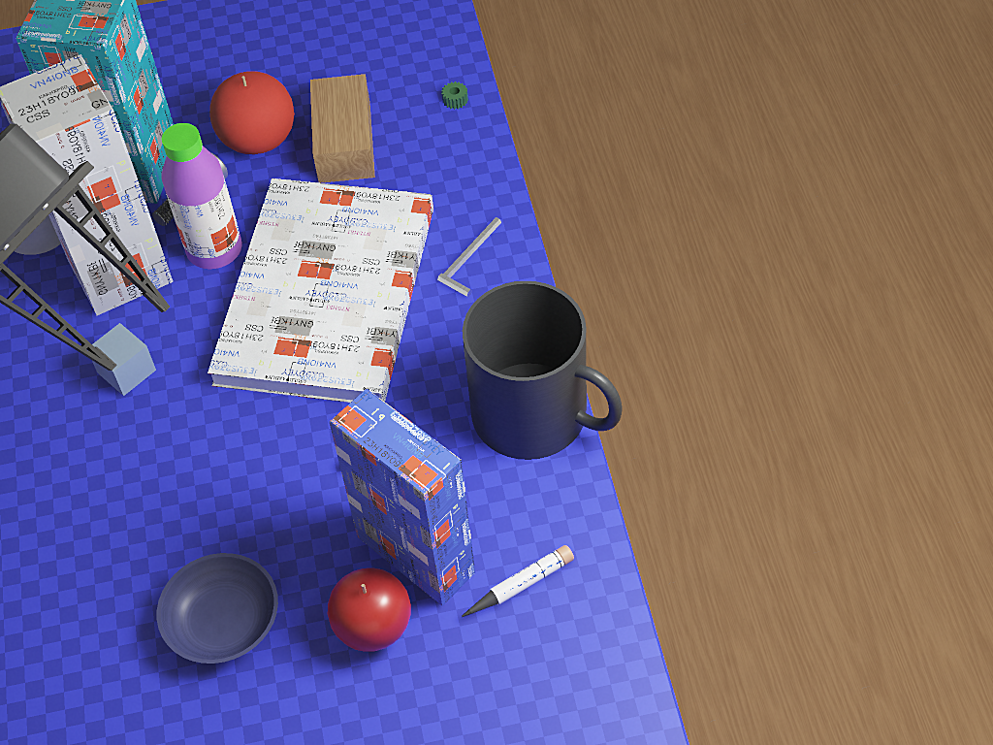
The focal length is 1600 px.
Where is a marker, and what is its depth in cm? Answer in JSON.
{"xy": [524, 579], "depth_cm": 118.0}
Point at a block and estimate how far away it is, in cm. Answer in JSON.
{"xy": [126, 358], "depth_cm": 128.4}
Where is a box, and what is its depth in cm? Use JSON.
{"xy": [95, 137], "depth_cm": 120.9}
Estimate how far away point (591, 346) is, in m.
2.259
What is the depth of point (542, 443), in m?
1.236
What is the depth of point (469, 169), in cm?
142.8
